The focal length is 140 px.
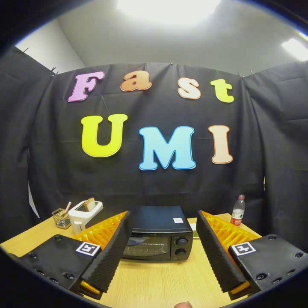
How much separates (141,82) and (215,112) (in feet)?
2.081

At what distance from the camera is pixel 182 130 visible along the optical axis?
3.014ft

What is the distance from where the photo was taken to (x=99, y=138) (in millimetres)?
904

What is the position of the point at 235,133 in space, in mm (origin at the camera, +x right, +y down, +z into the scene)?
(600, -178, 916)

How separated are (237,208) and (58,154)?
1.190m

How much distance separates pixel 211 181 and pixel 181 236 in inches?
24.55

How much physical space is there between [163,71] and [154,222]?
120.3cm

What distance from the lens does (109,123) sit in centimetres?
91.9

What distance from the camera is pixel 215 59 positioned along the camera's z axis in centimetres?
113.6

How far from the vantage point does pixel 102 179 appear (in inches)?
33.98

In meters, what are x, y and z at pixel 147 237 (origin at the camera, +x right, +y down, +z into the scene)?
(-0.027, 0.279, 0.339)

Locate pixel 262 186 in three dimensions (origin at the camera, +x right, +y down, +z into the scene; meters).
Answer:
(0.760, 0.257, 0.749)

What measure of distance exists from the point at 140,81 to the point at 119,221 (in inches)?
44.56

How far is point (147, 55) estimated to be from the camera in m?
1.195

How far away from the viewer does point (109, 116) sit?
0.925 meters

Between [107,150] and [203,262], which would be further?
[107,150]

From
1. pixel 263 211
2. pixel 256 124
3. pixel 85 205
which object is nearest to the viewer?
pixel 85 205

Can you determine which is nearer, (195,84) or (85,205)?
(85,205)

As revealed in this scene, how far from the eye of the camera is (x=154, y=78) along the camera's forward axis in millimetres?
974

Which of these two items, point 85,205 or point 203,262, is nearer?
point 203,262

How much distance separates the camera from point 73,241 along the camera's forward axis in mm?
66

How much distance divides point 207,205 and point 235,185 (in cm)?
26.8

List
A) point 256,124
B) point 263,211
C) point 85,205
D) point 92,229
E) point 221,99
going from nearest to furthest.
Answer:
point 92,229 → point 85,205 → point 263,211 → point 256,124 → point 221,99
